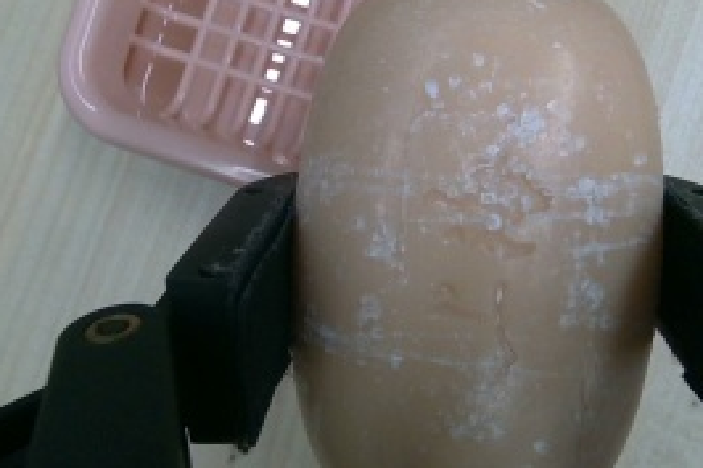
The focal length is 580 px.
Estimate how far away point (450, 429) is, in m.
0.07
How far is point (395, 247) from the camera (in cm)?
7.4
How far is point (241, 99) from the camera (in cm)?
15.9
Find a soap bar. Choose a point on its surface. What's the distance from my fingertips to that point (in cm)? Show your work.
Where the fingertips would meet: pixel (469, 215), depth ≈ 11.4 cm
Soap bar: pixel (479, 191), depth ≈ 7.3 cm
Ahead = object depth − fingertip depth = 7.3 − 11.4 = -4.1 cm
Right of the fingertips ≈ -0.2 cm
Down from the fingertips ≈ -0.6 cm
Straight-line distance = √(ahead² + right² + down²) = √((-4.1)² + (-0.2)² + (-0.6)²) = 4.1 cm
